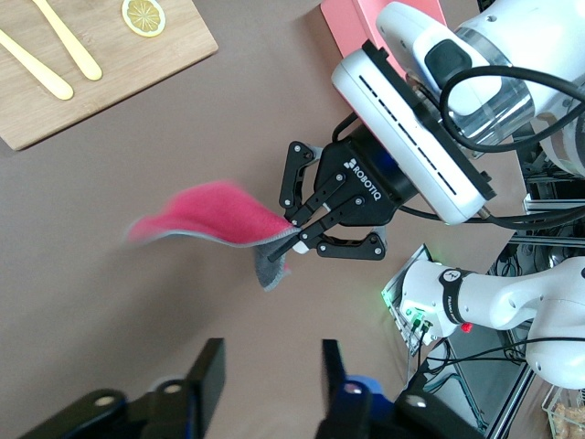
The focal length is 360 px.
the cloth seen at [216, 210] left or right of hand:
Left.
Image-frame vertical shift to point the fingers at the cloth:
Up.
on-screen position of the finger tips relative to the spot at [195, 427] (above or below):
Above.
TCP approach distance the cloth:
14.2 centimeters.
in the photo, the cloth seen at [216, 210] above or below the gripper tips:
Above.
